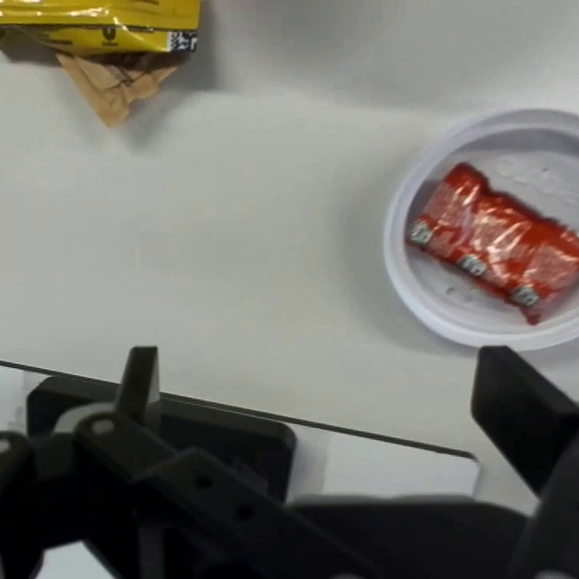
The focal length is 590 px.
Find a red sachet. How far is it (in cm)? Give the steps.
Location: (523, 256)
Endpoints: (432, 197), (570, 287)
Size in the image = √((570 - 432)² + (287 - 197)²) = 165 px
Actual size ≈ 6.1 cm
Depth = focal length × actual size / size in the image = 590 × 6.1 / 165 = 21.8 cm
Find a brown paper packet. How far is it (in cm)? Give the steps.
Location: (117, 79)
Endpoints: (119, 123), (120, 55)
Size in the image = √((120 - 119)² + (123 - 55)²) = 68 px
Actual size ≈ 2.8 cm
Depth = focal length × actual size / size in the image = 590 × 2.8 / 68 = 24.3 cm
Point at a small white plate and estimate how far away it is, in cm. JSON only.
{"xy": [552, 158], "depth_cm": 21.1}
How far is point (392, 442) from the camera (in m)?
0.272
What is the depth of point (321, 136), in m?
0.242
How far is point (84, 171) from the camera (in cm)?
27.5
